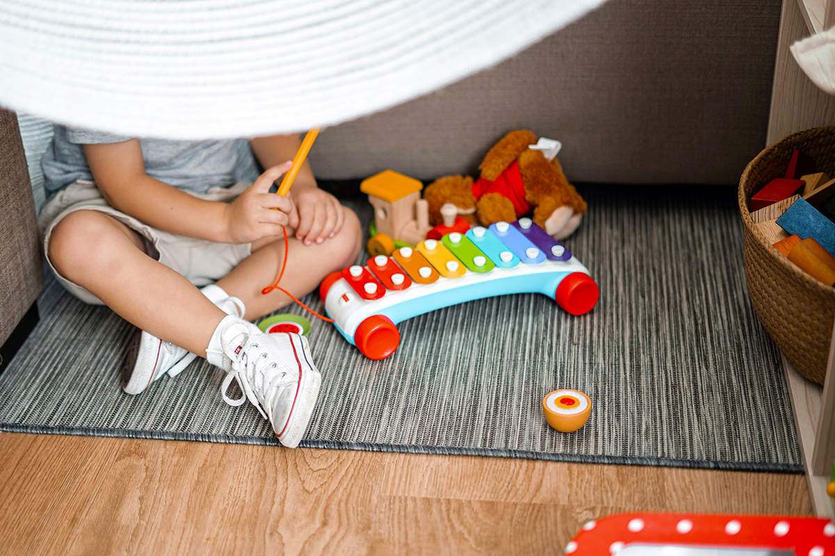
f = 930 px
### how far away is the point at (103,104) from the teddy bear at (510,189)
No need to be exact. Tell me briefly.
Around 4 feet.

### What is the depth value of the white sneaker at (272,376)? No need to be exact. Tell me briefly.
Somewhere near 4 feet.

### Estimate depth: the teddy bear. No need to be exact. Tell me briefly.
Close to 5 feet.

### Estimate depth: the point at (641,285). No need to be exact. Tell me briefly.
Depth: 5 feet.

### Who's closer to the camera, the point at (188,418) or the point at (103,104)? Answer in a sentence.
The point at (103,104) is closer to the camera.

